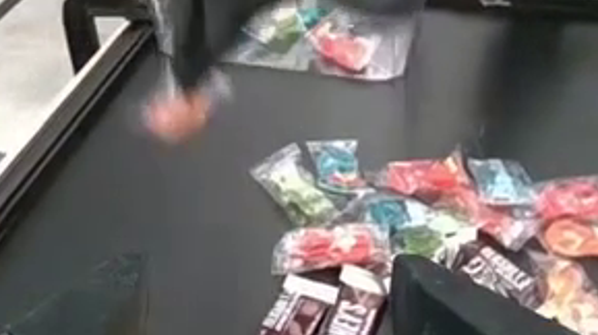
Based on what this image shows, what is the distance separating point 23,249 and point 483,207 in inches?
11.84

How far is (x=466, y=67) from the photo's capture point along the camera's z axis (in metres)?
0.590

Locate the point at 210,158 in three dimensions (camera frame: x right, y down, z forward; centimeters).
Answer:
(-6.8, -0.7, 50.1)

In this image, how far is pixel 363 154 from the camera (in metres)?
0.503

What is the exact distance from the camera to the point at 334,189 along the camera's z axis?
470 mm

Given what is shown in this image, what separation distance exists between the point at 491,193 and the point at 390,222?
6.8 centimetres

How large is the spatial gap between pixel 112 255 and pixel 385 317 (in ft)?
0.578

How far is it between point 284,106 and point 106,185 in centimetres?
15.9

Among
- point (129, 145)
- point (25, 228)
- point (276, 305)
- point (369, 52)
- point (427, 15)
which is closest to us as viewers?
point (276, 305)

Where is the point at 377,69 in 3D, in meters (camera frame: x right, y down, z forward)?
(0.064, -0.083, 0.579)

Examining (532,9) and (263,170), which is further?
(532,9)

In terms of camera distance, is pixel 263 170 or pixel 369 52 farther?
pixel 369 52

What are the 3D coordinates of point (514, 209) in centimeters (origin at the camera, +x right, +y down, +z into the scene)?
(13.2, 2.7, 43.8)

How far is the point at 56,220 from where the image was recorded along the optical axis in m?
0.452

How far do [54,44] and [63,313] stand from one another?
2.415m

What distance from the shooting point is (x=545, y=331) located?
8.0 centimetres

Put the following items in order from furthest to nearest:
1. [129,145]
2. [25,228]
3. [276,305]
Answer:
[129,145], [25,228], [276,305]

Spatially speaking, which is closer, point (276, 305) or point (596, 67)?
point (276, 305)

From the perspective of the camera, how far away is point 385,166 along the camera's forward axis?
49.2cm

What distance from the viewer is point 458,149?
50.6 centimetres

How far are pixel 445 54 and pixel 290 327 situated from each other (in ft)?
1.066

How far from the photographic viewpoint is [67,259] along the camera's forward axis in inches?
16.68

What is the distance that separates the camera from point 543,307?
39.2 cm
